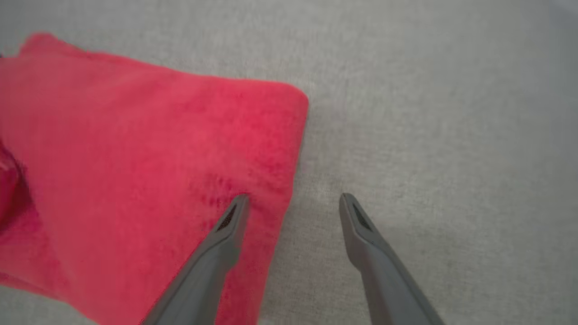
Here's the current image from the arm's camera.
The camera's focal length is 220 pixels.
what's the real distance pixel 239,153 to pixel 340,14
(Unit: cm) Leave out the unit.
15.7
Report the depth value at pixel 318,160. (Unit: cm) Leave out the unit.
14.6
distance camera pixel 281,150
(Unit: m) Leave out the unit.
0.123
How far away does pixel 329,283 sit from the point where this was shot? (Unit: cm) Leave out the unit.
13.0
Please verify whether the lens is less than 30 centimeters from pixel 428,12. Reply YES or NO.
YES
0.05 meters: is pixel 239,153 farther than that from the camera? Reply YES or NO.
YES
